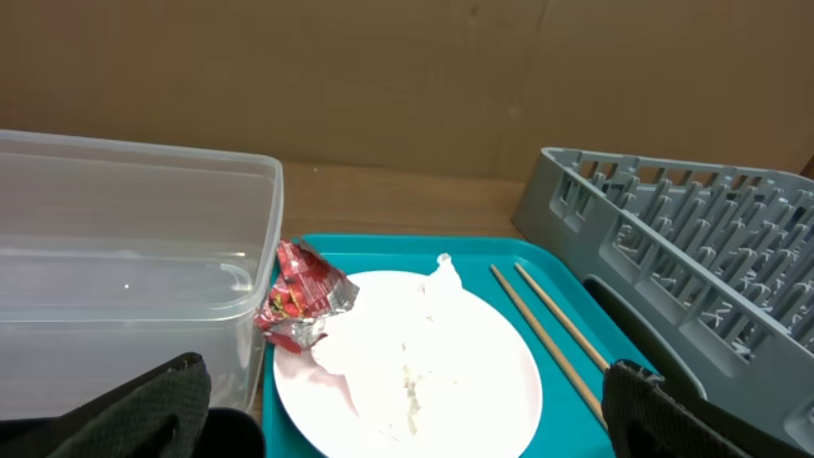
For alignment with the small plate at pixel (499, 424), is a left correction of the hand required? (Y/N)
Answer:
N
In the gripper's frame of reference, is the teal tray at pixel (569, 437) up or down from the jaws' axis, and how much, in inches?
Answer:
down by 6.9 in
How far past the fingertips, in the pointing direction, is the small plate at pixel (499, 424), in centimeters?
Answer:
11.2 cm
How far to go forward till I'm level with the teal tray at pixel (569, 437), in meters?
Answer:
0.118 m
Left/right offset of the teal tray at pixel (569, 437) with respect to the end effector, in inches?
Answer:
right by 4.3 in
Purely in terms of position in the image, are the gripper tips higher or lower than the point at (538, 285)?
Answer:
lower
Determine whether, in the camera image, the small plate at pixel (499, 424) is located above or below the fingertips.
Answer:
below
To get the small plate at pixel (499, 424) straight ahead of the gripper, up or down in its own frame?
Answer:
down
